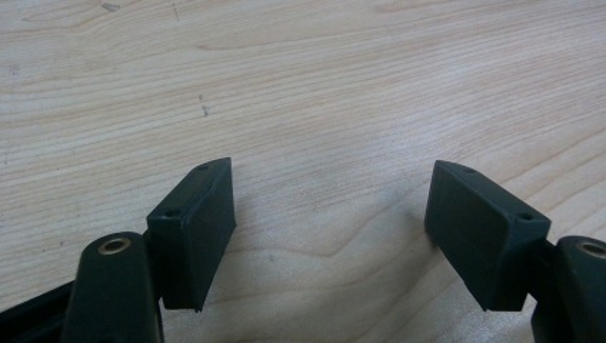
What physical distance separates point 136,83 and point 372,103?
0.335 feet

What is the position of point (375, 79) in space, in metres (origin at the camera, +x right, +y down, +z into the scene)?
(0.032, -0.041, 0.136)

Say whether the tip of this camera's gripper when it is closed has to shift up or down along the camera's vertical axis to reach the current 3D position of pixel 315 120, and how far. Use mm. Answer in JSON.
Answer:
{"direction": "up", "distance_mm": 28}

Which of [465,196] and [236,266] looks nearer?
[465,196]

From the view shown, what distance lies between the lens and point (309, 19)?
155mm

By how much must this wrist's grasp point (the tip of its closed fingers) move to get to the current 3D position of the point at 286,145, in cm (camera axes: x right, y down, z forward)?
(-1.6, -1.8, 0.7)

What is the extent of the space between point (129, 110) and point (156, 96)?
1.2 centimetres

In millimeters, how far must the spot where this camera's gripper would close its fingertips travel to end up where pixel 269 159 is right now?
26

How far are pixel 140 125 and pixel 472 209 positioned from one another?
12.0 centimetres

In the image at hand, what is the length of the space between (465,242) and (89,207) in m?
0.12

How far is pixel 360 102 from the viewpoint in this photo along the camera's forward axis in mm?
130

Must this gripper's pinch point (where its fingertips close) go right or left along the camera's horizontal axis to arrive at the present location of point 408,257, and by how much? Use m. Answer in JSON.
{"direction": "right", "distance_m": 0.024}

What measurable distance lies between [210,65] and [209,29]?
0.080 feet

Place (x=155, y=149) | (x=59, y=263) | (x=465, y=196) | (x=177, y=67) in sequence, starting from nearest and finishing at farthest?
(x=465, y=196)
(x=59, y=263)
(x=155, y=149)
(x=177, y=67)

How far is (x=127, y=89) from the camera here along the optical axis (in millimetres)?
133

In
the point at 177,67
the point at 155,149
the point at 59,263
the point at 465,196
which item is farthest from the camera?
the point at 177,67

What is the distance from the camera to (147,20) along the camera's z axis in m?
0.15

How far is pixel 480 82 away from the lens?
13.6 cm

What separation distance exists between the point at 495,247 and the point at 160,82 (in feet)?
0.45

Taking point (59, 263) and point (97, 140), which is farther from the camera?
point (97, 140)

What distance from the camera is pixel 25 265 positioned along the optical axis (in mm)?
98

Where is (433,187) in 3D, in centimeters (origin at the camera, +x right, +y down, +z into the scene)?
(3.7, 0.5, 8.9)

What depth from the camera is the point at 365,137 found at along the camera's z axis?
12.2 centimetres

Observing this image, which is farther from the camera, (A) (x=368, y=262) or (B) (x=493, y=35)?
(B) (x=493, y=35)

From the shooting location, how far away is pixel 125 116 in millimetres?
126

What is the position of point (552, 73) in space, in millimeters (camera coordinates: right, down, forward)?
(113, -44, 139)

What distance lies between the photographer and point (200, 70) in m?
0.14
